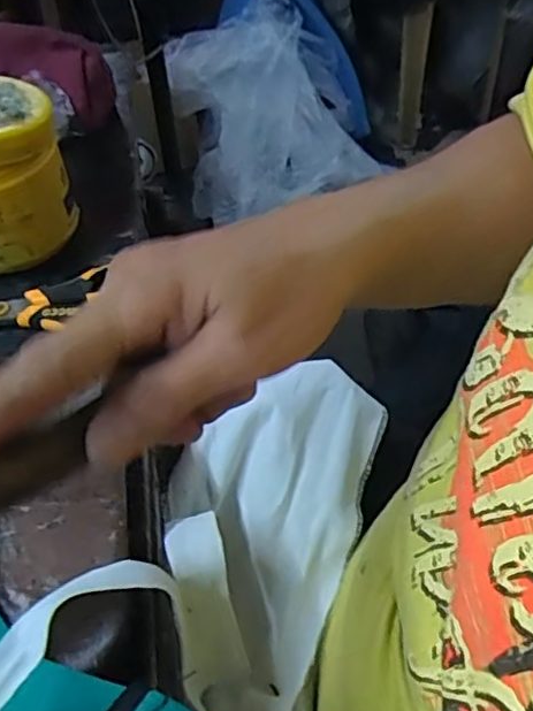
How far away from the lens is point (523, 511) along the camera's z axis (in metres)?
0.212

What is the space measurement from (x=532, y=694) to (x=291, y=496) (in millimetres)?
236

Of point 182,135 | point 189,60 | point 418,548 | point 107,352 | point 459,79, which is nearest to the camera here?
point 107,352

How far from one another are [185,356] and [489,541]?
0.116 m

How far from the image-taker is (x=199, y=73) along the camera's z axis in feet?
5.086

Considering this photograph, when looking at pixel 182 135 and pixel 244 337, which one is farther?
pixel 182 135

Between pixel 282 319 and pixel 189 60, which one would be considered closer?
pixel 282 319

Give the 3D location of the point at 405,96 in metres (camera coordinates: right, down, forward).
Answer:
(0.345, -0.641, 1.801)

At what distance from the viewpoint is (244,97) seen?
160.6 centimetres

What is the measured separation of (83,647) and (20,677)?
0.090 feet

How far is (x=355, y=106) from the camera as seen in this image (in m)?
1.748

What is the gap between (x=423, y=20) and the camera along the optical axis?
1.647m

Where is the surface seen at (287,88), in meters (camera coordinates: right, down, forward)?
(0.044, -0.585, 1.589)

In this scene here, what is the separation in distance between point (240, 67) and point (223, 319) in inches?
59.62

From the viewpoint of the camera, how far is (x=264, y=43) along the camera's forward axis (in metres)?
1.595

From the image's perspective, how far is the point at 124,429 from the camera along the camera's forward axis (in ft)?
0.734

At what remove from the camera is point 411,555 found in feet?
0.926

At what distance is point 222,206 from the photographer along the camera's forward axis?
1507mm

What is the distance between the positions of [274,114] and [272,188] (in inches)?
8.09

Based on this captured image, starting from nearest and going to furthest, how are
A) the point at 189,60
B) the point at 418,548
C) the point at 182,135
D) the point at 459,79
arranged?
the point at 418,548, the point at 189,60, the point at 182,135, the point at 459,79

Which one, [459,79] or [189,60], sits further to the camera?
[459,79]

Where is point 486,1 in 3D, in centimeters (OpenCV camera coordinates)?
(50.3, -80.7, 168.3)

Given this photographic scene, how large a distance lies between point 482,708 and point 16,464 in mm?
162
